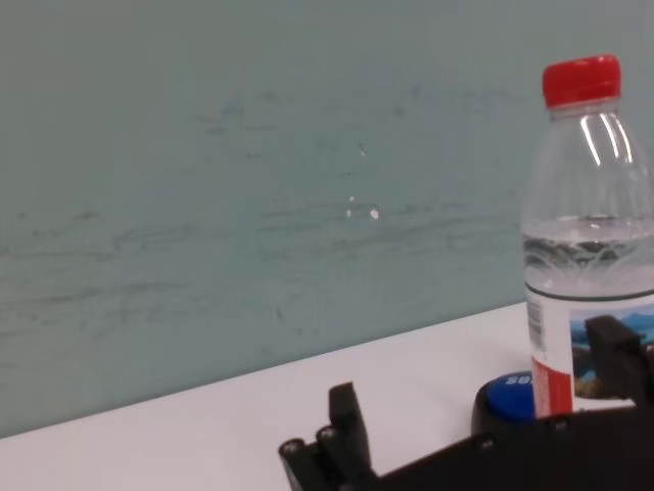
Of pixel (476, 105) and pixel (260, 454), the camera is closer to pixel (260, 454).
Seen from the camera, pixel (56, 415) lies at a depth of 50.2 centimetres.
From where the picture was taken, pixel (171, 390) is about 53.4 centimetres away.
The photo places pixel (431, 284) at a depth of 61.9 centimetres.
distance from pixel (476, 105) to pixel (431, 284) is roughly 18.1 centimetres
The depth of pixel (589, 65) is 25.8 centimetres.
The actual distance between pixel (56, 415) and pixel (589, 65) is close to 46.0 centimetres.
